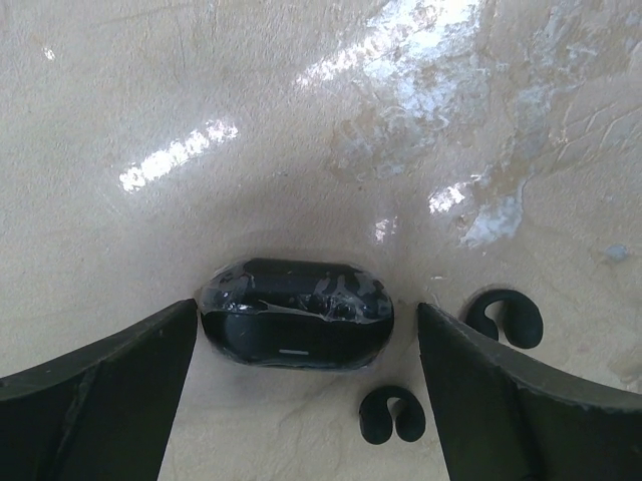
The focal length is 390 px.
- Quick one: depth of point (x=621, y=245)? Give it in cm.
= 14.3
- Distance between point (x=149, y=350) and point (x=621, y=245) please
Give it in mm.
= 164
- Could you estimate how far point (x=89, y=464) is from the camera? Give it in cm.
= 7.8
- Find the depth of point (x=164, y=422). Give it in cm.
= 11.5
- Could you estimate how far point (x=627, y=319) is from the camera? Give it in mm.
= 152
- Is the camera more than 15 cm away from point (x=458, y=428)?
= No.
